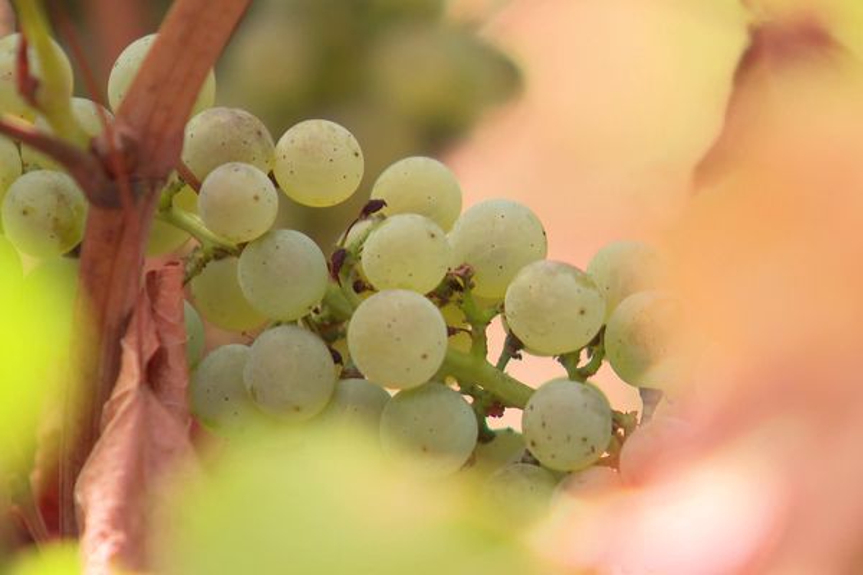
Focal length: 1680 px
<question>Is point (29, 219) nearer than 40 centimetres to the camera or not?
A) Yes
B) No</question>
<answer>A</answer>
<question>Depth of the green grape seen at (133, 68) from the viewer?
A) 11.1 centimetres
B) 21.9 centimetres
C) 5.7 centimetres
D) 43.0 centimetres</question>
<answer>B</answer>
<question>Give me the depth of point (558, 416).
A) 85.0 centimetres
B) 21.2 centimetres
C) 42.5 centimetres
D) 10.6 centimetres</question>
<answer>B</answer>
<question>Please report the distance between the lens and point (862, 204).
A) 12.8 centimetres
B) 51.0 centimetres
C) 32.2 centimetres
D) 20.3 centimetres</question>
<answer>D</answer>
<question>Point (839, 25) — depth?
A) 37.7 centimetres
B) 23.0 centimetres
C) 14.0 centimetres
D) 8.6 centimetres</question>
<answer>B</answer>
